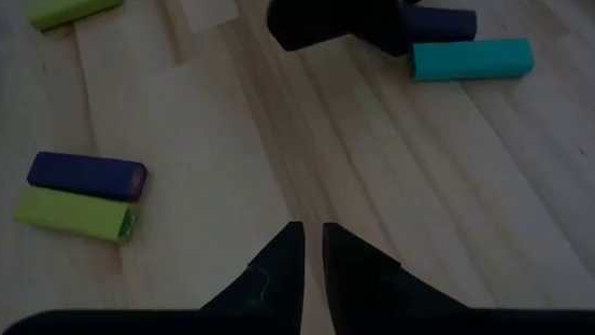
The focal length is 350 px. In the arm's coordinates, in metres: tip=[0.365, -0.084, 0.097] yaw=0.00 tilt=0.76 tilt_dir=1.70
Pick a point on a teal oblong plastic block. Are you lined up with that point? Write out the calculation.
Teal oblong plastic block: at (498, 58)
Going straight down, the gripper lands at: (320, 276)
Error right in the picture ≈ 0.124 m
Error up in the picture ≈ 0.136 m
Picture right, in the arm's axes = (cos(yaw), sin(yaw)) = (cos(0.00), sin(0.00)) = (1.000, 0.000)
Picture up, in the arm's axes = (-sin(yaw), cos(yaw)) = (0.000, 1.000)
Move = error right × picture right + error up × picture up = 0.124 × (1.000, 0.000) + 0.136 × (0.000, 1.000) = (0.124, 0.136) m
Goal = tip + move = (0.365, -0.084) + (0.124, 0.136) = (0.489, 0.052) m
Length of the move = √(0.124² + 0.136²) = 0.184 m
Lined up (within 0.02 m)? 0.184 ≥ 0.02, so no
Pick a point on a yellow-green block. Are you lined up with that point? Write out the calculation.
Yellow-green block: at (89, 217)
Going straight down, the gripper lands at: (320, 276)
Error right in the picture ≈ -0.141 m
Error up in the picture ≈ 0.035 m
Picture right, in the arm's axes = (cos(yaw), sin(yaw)) = (cos(0.00), sin(0.00)) = (1.000, 0.000)
Picture up, in the arm's axes = (-sin(yaw), cos(yaw)) = (0.000, 1.000)
Move = error right × picture right + error up × picture up = -0.141 × (1.000, 0.000) + 0.035 × (0.000, 1.000) = (-0.141, 0.035) m
Goal = tip + move = (0.365, -0.084) + (-0.141, 0.035) = (0.224, -0.049) m
Length of the move = √((-0.141)² + 0.035²) = 0.145 m
Lined up (within 0.02 m)? 0.145 ≥ 0.02, so no
